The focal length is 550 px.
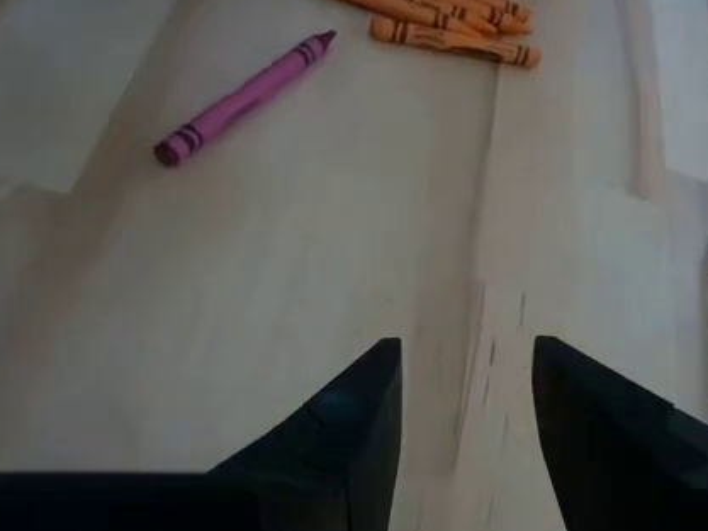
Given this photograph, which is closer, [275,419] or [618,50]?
[275,419]

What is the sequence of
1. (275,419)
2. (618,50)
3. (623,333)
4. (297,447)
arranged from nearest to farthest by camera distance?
(297,447), (275,419), (623,333), (618,50)

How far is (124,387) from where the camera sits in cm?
16.3

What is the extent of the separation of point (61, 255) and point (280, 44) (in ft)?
0.38

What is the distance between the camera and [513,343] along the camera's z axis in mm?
198

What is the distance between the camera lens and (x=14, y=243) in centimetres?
17.2

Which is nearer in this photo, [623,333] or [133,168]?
[133,168]

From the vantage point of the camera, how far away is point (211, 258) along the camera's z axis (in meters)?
0.18

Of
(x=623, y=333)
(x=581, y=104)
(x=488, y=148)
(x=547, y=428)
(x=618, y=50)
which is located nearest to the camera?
(x=547, y=428)

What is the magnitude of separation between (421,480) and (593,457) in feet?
0.35

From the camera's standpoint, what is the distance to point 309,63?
22.3 cm

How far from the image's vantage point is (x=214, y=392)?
16.8cm

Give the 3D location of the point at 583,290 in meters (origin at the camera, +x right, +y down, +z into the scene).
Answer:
(0.092, 0.010, 0.215)

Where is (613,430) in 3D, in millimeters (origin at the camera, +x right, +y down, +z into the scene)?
(33, 21, 68)

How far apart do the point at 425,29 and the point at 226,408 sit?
178 mm

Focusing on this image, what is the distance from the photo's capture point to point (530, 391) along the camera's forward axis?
192mm

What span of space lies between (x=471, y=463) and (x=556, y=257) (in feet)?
0.30

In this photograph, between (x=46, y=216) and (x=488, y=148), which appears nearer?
(x=46, y=216)

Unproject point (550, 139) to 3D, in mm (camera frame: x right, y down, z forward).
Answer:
(90, -57, 244)

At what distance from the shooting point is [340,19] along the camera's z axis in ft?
0.79

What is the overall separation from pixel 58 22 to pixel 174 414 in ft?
0.48

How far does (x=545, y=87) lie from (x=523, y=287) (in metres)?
0.11

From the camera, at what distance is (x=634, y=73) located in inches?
10.99
